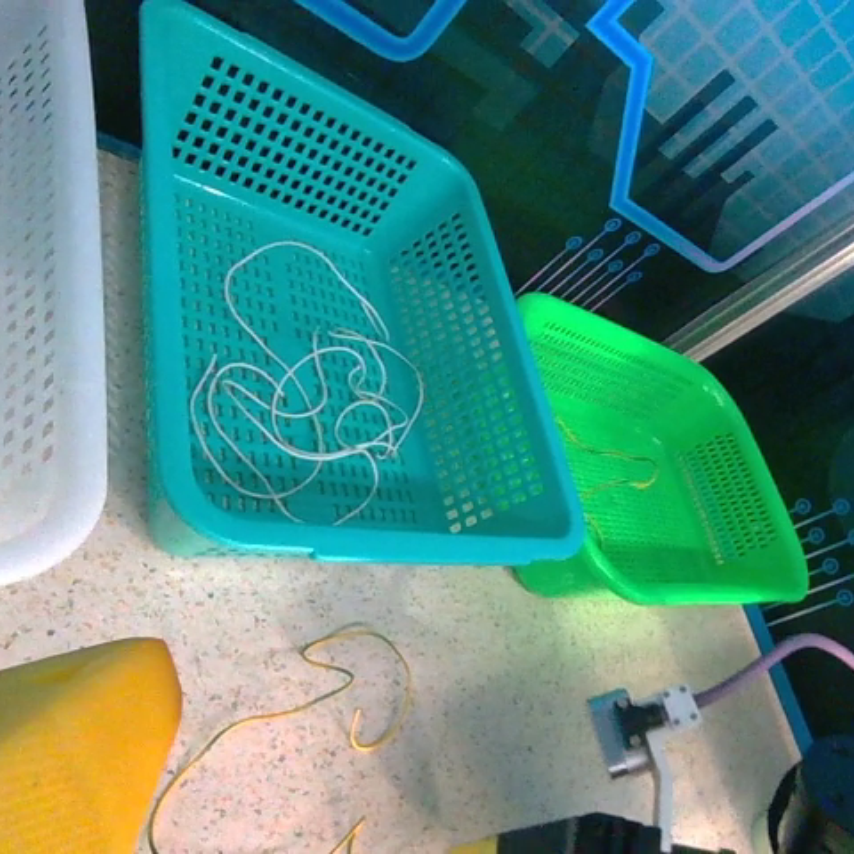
What's the gripper-frame vertical offset between the gripper's line and the white basket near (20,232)? Up by 1.1 cm
How far do the fingertips need to slide left or right to match up with the white basket? Left by 22.3 cm
Moving forward 9.9 cm along where it's aimed, does the hand stay short of the white basket? Yes
